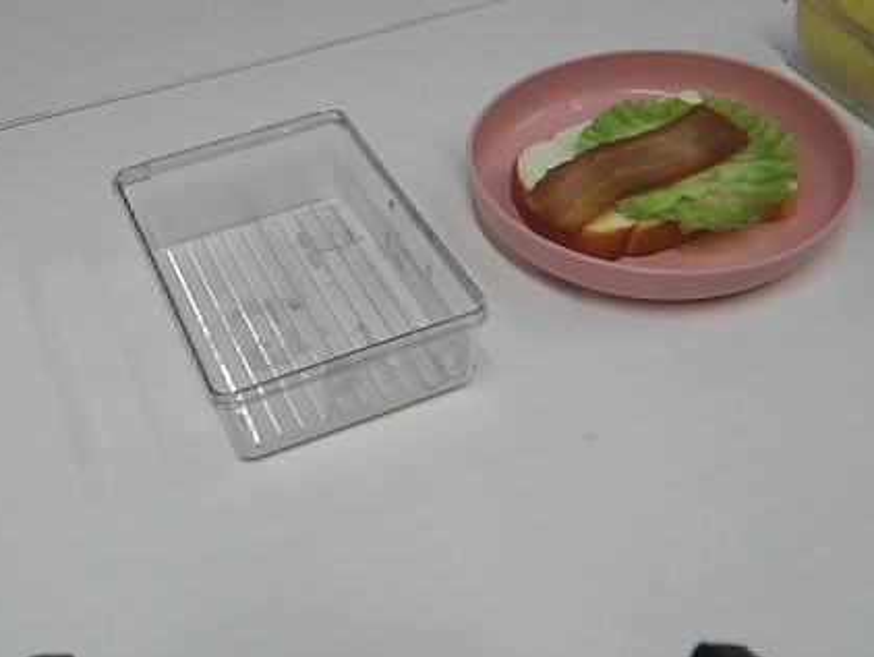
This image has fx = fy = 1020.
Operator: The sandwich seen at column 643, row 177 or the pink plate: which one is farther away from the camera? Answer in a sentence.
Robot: Checking the sandwich seen at column 643, row 177 against the pink plate, the farther from the camera turns out to be the pink plate.
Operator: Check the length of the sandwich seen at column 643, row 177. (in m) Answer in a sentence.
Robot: Tip to tip, the sandwich seen at column 643, row 177 measures about 0.155 meters.
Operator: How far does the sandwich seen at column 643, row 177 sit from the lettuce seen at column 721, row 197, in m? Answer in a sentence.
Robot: The lettuce seen at column 721, row 197 and the sandwich seen at column 643, row 177 are 0.042 meters apart.
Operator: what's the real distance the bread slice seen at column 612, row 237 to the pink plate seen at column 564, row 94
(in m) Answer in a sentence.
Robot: A string stretched from the bread slice seen at column 612, row 237 to the pink plate seen at column 564, row 94 would measure 0.144 meters.
